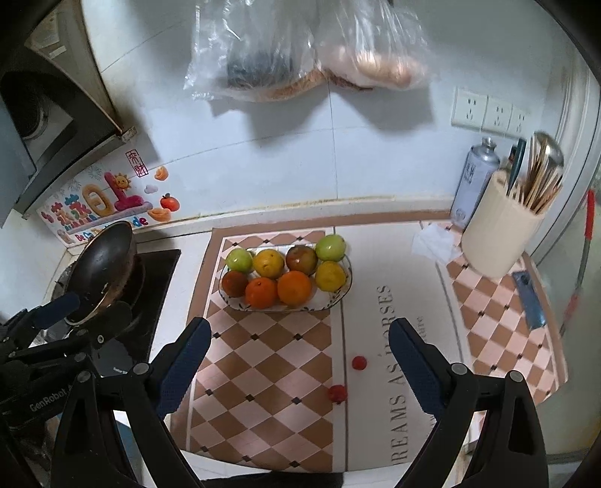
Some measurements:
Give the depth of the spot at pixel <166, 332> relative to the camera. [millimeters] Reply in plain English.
Around 454 mm.

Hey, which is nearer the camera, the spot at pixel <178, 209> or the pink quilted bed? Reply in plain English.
I can't see the pink quilted bed here.

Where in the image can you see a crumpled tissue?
<431, 242>

